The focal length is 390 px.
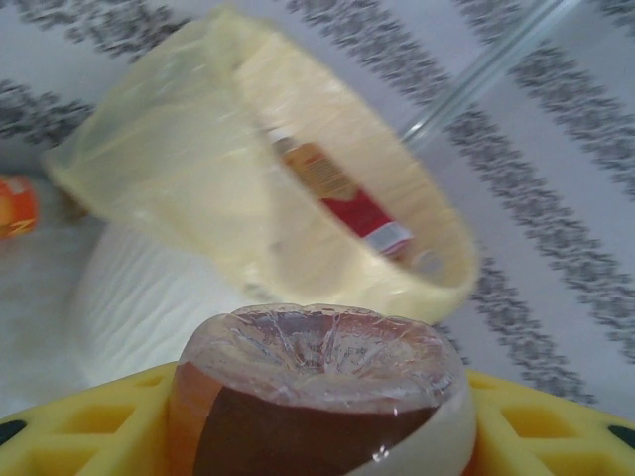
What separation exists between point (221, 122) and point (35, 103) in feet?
1.065

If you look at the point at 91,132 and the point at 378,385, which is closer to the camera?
the point at 378,385

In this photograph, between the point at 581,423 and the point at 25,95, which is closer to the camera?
the point at 581,423

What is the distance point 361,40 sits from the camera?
50.9 centimetres

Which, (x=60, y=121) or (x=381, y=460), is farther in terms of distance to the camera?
(x=60, y=121)

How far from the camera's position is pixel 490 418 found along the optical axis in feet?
0.218

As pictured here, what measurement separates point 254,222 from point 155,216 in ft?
0.179

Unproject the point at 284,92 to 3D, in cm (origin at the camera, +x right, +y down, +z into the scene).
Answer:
(-2.6, -14.5, 38.1)

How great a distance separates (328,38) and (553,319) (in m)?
0.517

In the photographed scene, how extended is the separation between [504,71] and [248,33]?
512mm

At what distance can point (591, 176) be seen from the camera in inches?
22.15

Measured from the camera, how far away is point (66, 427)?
6.5cm

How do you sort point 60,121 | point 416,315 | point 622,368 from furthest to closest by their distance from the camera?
1. point 622,368
2. point 60,121
3. point 416,315

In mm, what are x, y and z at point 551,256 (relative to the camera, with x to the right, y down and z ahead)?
(367, 23, 591)

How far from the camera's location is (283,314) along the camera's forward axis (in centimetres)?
8.8

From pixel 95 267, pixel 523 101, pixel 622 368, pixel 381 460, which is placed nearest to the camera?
pixel 381 460

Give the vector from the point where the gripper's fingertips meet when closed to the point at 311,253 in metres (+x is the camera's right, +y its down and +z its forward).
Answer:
(-0.001, -0.028, 0.102)

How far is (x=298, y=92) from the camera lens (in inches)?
15.18

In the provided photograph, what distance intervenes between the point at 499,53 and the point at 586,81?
0.449 ft

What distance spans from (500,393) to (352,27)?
0.509 m

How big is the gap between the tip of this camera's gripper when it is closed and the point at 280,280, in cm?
11.7

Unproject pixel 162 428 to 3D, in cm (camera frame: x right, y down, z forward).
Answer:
(-2.7, 3.4, 6.9)

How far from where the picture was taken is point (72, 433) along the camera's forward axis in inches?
2.61

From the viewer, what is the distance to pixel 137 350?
29.1cm

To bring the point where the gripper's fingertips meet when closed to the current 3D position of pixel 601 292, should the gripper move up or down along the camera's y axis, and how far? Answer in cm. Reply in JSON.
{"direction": "down", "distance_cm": 3.8}

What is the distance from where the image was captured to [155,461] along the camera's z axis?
6.7cm

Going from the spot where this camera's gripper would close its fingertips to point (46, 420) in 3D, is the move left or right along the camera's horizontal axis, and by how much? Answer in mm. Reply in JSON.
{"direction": "left", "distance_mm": 44}
